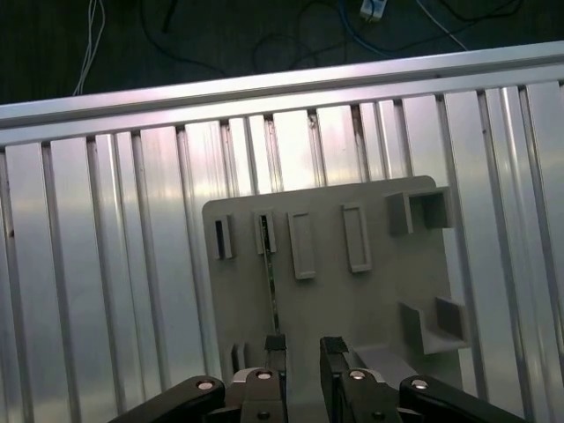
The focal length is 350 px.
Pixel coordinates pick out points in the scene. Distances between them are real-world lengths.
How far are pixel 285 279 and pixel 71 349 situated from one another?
0.642 feet

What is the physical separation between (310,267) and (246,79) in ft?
0.58

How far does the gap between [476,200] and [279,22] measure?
1.06 m

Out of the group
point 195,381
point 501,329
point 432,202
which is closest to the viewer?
point 195,381

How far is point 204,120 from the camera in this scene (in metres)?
0.31

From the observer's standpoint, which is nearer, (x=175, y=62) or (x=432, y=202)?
(x=432, y=202)

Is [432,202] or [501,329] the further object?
[501,329]

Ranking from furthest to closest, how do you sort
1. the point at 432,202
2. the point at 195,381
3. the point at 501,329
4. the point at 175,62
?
the point at 175,62
the point at 501,329
the point at 432,202
the point at 195,381

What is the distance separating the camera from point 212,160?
31.2cm

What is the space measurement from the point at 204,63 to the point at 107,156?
0.95 metres

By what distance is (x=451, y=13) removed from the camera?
1180 millimetres

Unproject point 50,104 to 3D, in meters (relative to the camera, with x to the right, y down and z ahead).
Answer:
(-0.204, -0.099, 0.306)

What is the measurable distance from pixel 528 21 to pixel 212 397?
5.165 ft

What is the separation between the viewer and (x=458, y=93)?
320mm

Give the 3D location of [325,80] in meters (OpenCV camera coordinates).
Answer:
(0.041, -0.123, 0.316)

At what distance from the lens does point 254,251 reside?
0.985ft

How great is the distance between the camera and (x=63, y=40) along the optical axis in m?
1.14

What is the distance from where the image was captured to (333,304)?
0.30m

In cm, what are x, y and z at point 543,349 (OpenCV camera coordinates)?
(23.7, 12.0, 31.2)

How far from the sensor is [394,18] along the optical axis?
116.8 cm

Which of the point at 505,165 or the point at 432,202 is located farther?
the point at 505,165

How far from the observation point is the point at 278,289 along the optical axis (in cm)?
30.0

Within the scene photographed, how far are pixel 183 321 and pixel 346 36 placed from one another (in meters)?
1.14
